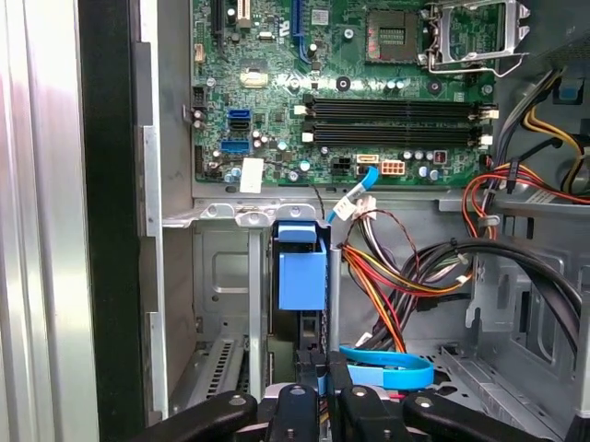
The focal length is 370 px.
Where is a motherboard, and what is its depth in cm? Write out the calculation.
Pixel: (318, 87)
Edges: (192, 93), (493, 93)
Apparent size = 493 - 192 = 301 px
Actual size: about 24.1 cm
Depth = focal length * actual size / apparent size = 370 * 24.1 / 301 = 29.6 cm
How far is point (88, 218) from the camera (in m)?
0.140
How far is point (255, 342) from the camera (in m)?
0.167
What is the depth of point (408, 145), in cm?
29.1
